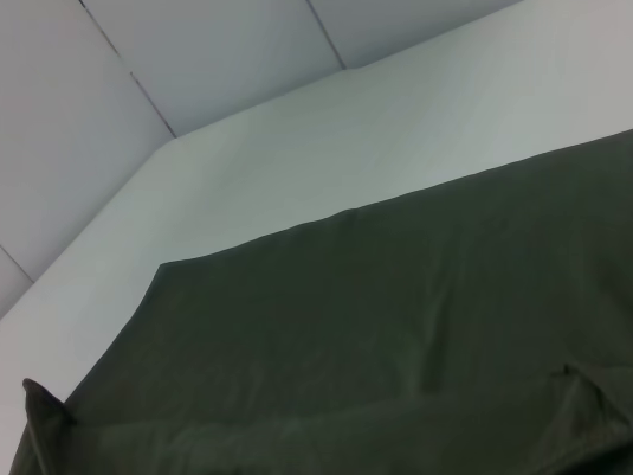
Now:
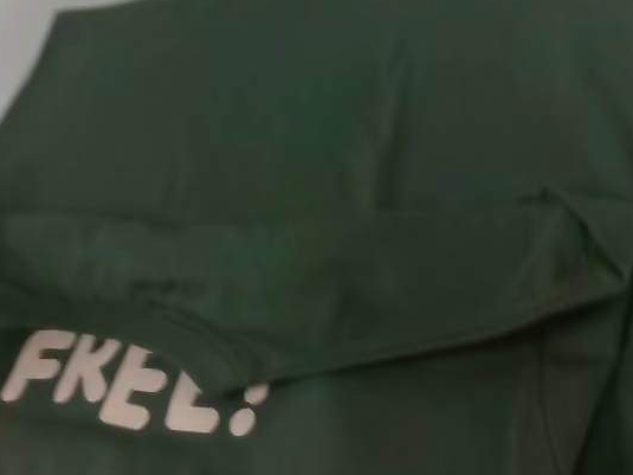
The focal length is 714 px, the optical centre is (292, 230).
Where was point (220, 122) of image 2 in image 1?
[290, 336]
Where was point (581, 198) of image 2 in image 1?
[594, 366]
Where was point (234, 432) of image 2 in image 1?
out of view
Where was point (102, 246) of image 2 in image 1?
[181, 447]
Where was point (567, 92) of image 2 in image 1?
[583, 289]
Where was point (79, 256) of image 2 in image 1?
[161, 457]
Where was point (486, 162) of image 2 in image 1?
[517, 349]
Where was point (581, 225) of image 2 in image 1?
[595, 388]
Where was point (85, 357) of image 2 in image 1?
out of view
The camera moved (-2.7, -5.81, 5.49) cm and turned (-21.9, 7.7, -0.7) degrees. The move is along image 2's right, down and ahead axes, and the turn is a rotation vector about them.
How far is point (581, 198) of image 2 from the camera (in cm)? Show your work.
Match in image 1: (594, 366)
Lens distortion: small
With the camera's turn undone = (594, 366) rotated by (21.9, -7.7, 0.7) degrees = (486, 92)
Parallax in y = 92 − 198 = -106 px
Pixels from centre = 92 − 230 = -138 px
Depth = (focal length × move down − pixels from centre × move ahead) ÷ parallax = (714 × (-5.81) − (-138) × 5.49) ÷ (-106) = (-4148.34 − (-757.62)) ÷ (-106) = -3390.72 ÷ (-106) = 32.0 cm
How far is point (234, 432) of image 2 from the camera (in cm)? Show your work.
Match in image 1: out of view, so can't triangulate
Depth by eye ≈ 34.0 cm
